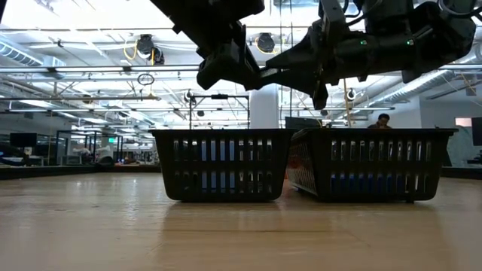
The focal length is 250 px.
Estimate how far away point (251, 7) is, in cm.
29.6
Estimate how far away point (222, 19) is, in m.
0.302
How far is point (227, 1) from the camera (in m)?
0.292
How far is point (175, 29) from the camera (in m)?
0.317
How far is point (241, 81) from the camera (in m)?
0.364
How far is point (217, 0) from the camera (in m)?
0.295
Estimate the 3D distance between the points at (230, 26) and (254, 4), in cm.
3.8
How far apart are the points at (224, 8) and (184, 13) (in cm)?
5.0
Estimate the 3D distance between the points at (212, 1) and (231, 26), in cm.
3.7
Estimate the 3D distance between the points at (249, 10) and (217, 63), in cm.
8.5
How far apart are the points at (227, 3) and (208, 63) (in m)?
0.081
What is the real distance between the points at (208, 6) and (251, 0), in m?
0.053
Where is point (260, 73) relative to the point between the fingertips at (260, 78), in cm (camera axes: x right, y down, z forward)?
0.0, -1.1, 1.0
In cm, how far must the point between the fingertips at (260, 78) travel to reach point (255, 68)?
1.9
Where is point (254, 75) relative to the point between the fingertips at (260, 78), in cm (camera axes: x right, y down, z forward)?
-1.3, 0.3, -3.3
